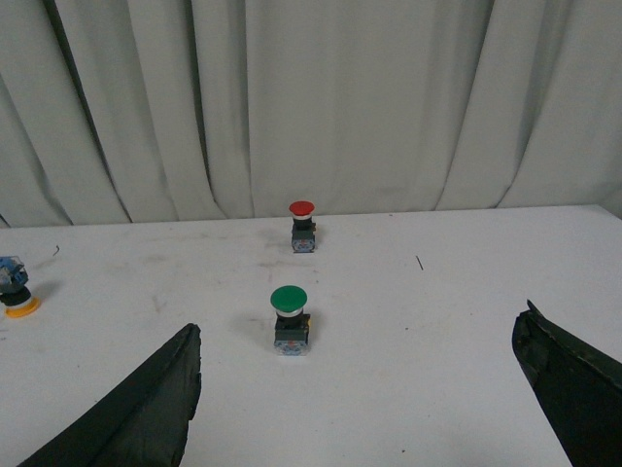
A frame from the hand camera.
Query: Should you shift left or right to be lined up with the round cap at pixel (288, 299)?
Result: left
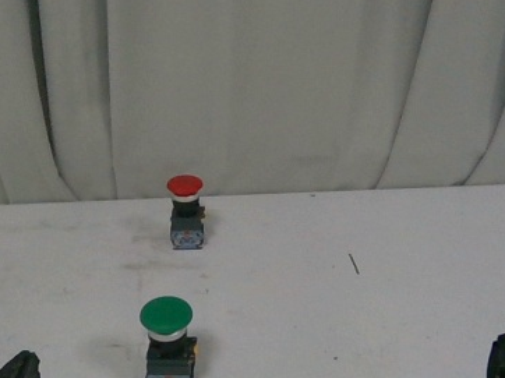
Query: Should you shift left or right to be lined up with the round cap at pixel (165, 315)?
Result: left
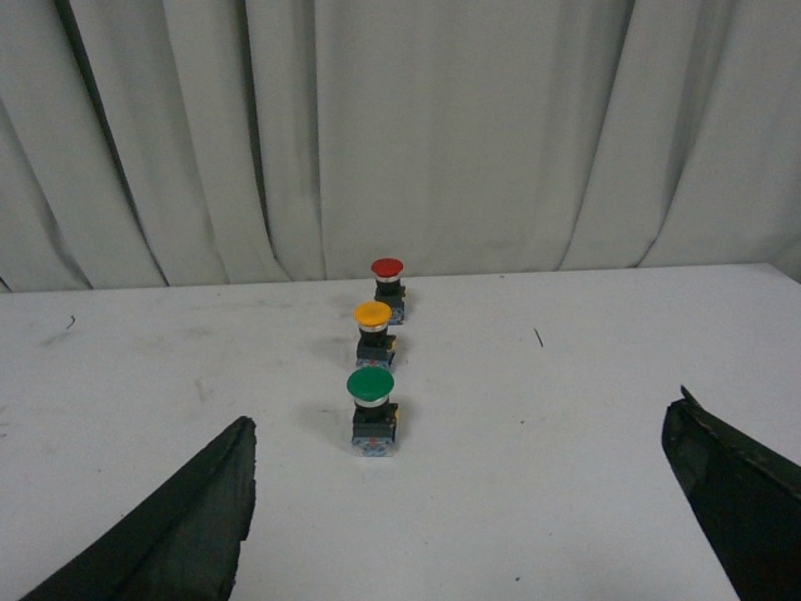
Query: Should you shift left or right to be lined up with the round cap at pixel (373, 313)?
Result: left
